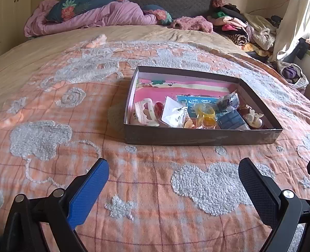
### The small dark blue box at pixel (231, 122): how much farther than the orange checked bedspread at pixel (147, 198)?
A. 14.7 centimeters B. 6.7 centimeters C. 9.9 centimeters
B

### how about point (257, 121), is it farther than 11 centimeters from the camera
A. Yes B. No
A

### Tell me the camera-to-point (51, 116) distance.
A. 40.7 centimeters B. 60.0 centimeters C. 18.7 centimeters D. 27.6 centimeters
D

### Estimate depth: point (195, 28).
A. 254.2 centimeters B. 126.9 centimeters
B

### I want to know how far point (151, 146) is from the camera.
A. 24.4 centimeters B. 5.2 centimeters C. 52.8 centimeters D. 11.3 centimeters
A

